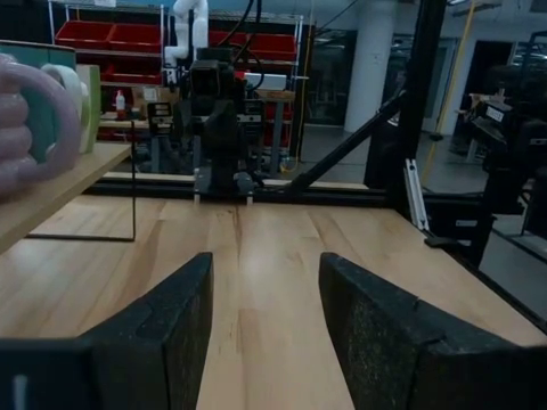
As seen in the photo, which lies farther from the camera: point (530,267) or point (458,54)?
point (458,54)
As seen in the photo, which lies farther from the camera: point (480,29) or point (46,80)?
point (480,29)
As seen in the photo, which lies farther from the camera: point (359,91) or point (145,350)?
point (359,91)
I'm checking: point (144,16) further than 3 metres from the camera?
yes
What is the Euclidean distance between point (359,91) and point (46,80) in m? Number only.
4.5
